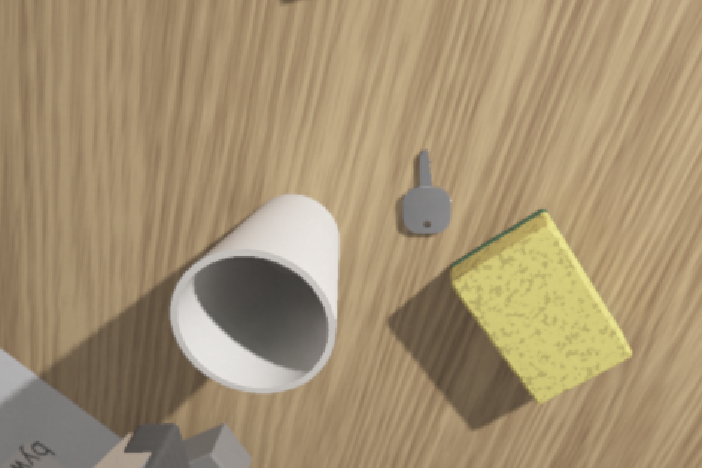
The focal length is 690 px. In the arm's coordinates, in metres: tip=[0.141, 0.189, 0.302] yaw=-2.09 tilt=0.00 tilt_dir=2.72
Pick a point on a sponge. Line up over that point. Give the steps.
Sponge: at (538, 307)
Going straight down, the gripper lands at: (454, 119)
Gap right in the image ≈ 0.043 m
Gap up in the image ≈ -0.097 m
Image right, in the arm's axes = (cos(yaw), sin(yaw)) = (cos(-2.09), sin(-2.09)) = (-0.496, -0.868)
Image up, in the arm's axes = (-sin(yaw), cos(yaw)) = (0.868, -0.496)
Move = gap right × image right + gap up × image up = 0.043 × (-0.496, -0.868) + (-0.097) × (0.868, -0.496) = (-0.106, 0.011) m
Target = tip + move = (0.141, 0.189) + (-0.106, 0.011) = (0.035, 0.200) m
Length of the move = √((-0.106)² + 0.011²) = 0.107 m
Lined up already (within 0.02 m)? 0.107 ≥ 0.02, so no
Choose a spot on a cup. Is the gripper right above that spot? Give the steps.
Cup: at (263, 300)
Going straight down, the gripper lands at: (454, 119)
Gap right in the image ≈ -0.104 m
Gap up in the image ≈ -0.081 m
Image right, in the arm's axes = (cos(yaw), sin(yaw)) = (cos(-2.09), sin(-2.09)) = (-0.496, -0.868)
Image up, in the arm's axes = (-sin(yaw), cos(yaw)) = (0.868, -0.496)
Move = gap right × image right + gap up × image up = -0.104 × (-0.496, -0.868) + (-0.081) × (0.868, -0.496) = (-0.019, 0.130) m
Target = tip + move = (0.141, 0.189) + (-0.019, 0.130) = (0.122, 0.319) m
Length of the move = √((-0.019)² + 0.130²) = 0.131 m
Lined up (within 0.02 m)? 0.131 ≥ 0.02, so no
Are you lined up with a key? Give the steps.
Key: at (427, 203)
Going straight down, the gripper lands at: (454, 119)
Gap right in the image ≈ -0.016 m
Gap up in the image ≈ -0.043 m
Image right, in the arm's axes = (cos(yaw), sin(yaw)) = (cos(-2.09), sin(-2.09)) = (-0.496, -0.868)
Image up, in the arm's axes = (-sin(yaw), cos(yaw)) = (0.868, -0.496)
Move = gap right × image right + gap up × image up = -0.016 × (-0.496, -0.868) + (-0.043) × (0.868, -0.496) = (-0.029, 0.035) m
Target = tip + move = (0.141, 0.189) + (-0.029, 0.035) = (0.112, 0.224) m
Length of the move = √((-0.029)² + 0.035²) = 0.045 m
Lined up (within 0.02 m)? 0.045 ≥ 0.02, so no
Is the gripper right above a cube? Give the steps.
Cube: at (216, 462)
Going straight down, the gripper lands at: (454, 119)
Gap right in the image ≈ -0.152 m
Gap up in the image ≈ -0.193 m
Image right, in the arm's axes = (cos(yaw), sin(yaw)) = (cos(-2.09), sin(-2.09)) = (-0.496, -0.868)
Image up, in the arm's axes = (-sin(yaw), cos(yaw)) = (0.868, -0.496)
Move = gap right × image right + gap up × image up = -0.152 × (-0.496, -0.868) + (-0.193) × (0.868, -0.496) = (-0.092, 0.228) m
Target = tip + move = (0.141, 0.189) + (-0.092, 0.228) = (0.049, 0.417) m
Length of the move = √((-0.092)² + 0.228²) = 0.246 m
Lined up (within 0.02 m)? 0.246 ≥ 0.02, so no
